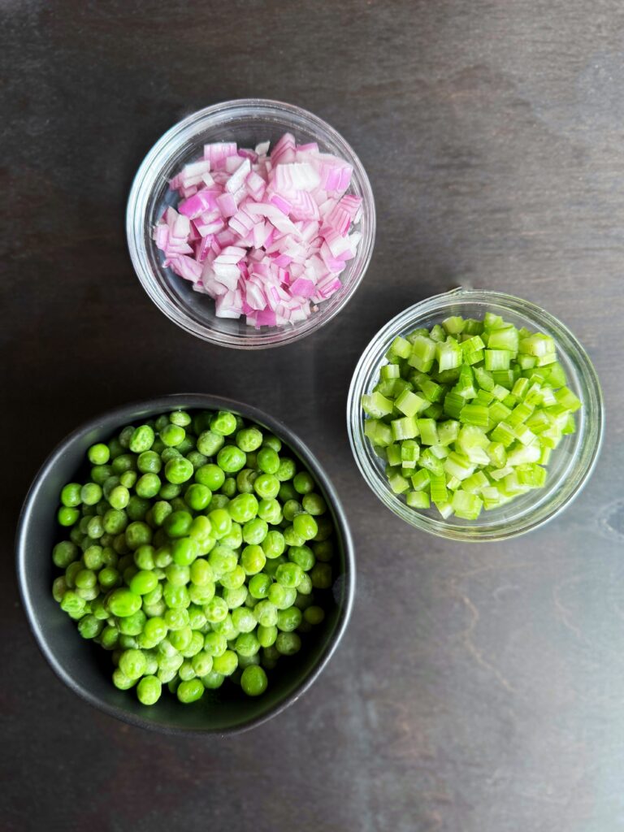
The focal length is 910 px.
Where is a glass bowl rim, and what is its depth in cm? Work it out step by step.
Pixel: (412, 321)
Edge pixels: (439, 535), (507, 293)
Size in the image = √((507 − 439)² + (535 − 293)²) = 251 px
Physical size ≈ 9.2 cm
Distance from the camera = focal length × physical size ÷ size in the image = 910 × 9.2 ÷ 251 = 33.4 cm
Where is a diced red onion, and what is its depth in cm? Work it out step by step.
Pixel: (262, 228)
Edge pixels: (153, 238), (359, 218)
Size in the image = √((359 − 153)² + (238 − 218)²) = 207 px
Physical size ≈ 7.5 cm
Distance from the camera = focal length × physical size ÷ size in the image = 910 × 7.5 ÷ 207 = 33.0 cm
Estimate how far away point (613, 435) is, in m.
0.350
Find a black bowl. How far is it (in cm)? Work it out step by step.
Pixel: (97, 660)
Edge pixels: (32, 486), (299, 695)
Size in the image = √((299 − 32)² + (695 − 486)²) = 339 px
Physical size ≈ 11.4 cm
Distance from the camera = focal length × physical size ÷ size in the image = 910 × 11.4 ÷ 339 = 30.6 cm
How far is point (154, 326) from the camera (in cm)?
34.7
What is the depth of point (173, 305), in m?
0.341
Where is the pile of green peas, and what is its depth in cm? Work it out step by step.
Pixel: (195, 555)
Edge pixels: (184, 702), (202, 413)
Size in the image = √((202 − 184)² + (702 − 413)²) = 290 px
Physical size ≈ 9.8 cm
Distance from the camera = focal length × physical size ÷ size in the image = 910 × 9.8 ÷ 290 = 30.8 cm
